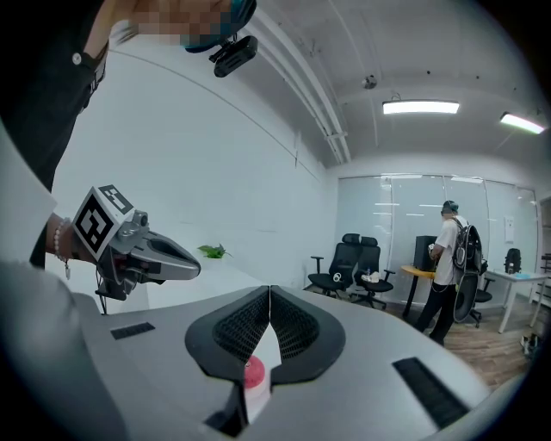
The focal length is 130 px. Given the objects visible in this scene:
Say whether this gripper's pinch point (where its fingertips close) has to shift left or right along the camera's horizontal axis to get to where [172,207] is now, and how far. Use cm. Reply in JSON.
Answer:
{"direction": "left", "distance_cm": 64.1}

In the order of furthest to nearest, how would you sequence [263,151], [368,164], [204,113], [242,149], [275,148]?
1. [368,164]
2. [275,148]
3. [263,151]
4. [242,149]
5. [204,113]

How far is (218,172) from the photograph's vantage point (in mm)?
923

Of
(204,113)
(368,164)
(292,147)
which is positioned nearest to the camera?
(204,113)

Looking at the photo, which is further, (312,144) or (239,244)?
(312,144)

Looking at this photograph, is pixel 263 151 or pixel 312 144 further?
pixel 312 144

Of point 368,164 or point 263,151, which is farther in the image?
point 368,164

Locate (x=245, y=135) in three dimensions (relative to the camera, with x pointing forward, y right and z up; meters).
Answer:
(1.086, -0.279, 0.800)

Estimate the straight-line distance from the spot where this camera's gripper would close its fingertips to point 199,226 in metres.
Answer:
0.901

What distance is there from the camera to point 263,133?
4.123 ft

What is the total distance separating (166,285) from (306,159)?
2264 millimetres

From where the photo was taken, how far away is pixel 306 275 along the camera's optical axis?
2.235 meters

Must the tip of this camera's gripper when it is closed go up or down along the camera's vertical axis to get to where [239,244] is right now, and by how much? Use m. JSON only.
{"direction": "down", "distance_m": 0.156}

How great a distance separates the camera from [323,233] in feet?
8.669

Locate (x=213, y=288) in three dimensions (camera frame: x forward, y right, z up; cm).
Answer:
(58.8, -31.6, -35.3)

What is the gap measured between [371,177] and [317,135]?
4.597ft

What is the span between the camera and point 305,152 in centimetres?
196.4

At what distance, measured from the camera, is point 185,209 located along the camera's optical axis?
2.494 feet

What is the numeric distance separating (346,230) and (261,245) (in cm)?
193.1

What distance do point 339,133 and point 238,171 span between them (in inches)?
67.97

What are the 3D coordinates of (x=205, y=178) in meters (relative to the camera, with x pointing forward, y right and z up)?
(0.852, -0.507, 0.302)

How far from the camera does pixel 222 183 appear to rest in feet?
3.147

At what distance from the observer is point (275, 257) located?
1.494 metres

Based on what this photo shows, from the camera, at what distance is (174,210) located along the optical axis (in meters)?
0.703

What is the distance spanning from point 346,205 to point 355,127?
1.858 meters

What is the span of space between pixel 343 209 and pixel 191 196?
8.570 feet

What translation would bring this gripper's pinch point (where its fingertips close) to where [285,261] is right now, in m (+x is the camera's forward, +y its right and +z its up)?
(1.544, 0.137, -0.483)
